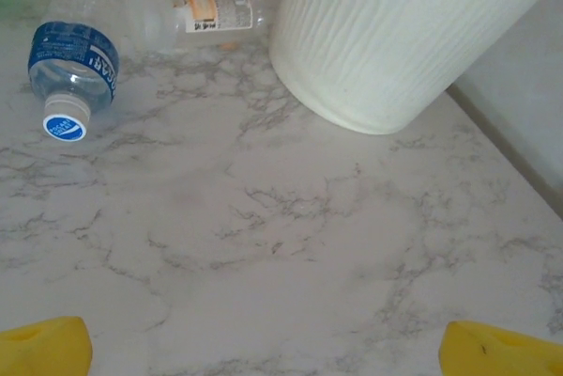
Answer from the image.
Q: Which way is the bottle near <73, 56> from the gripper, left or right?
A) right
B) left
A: B) left
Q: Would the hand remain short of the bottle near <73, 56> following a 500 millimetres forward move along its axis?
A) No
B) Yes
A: A) No
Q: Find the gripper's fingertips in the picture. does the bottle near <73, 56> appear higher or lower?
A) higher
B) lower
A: A) higher
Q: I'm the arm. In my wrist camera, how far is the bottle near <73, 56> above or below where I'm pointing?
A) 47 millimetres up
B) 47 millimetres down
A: A) 47 millimetres up
